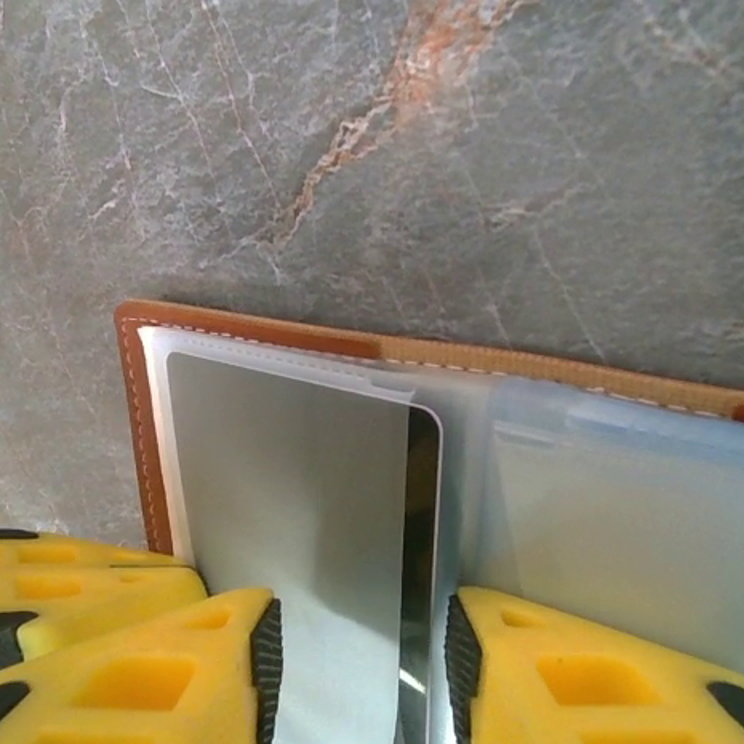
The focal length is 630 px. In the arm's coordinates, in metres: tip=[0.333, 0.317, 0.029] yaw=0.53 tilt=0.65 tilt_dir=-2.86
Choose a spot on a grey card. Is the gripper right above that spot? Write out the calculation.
Grey card: pixel (309, 480)
Spot straight below the gripper: (383, 598)
Error right in the picture ≈ -0.015 m
Error up in the picture ≈ 0.017 m
Picture right, in the arm's axes = (cos(yaw), sin(yaw)) = (cos(0.53), sin(0.53)) = (0.863, 0.506)
Picture up, in the arm's axes = (-sin(yaw), cos(yaw)) = (-0.506, 0.863)
Move = error right × picture right + error up × picture up = -0.015 × (0.863, 0.506) + 0.017 × (-0.506, 0.863) = (-0.022, 0.007) m
New position = tip + move = (0.333, 0.317) + (-0.022, 0.007) = (0.311, 0.324) m
Length of the move = √((-0.022)² + 0.007²) = 0.023 m
Lined up (within 0.02 m)? 0.023 ≥ 0.02, so no
